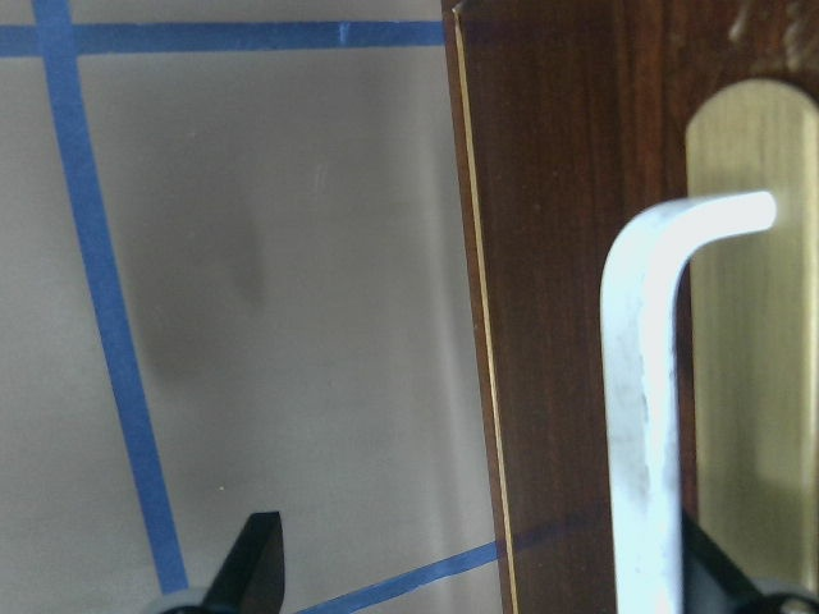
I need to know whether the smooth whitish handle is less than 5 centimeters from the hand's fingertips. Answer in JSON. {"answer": false}
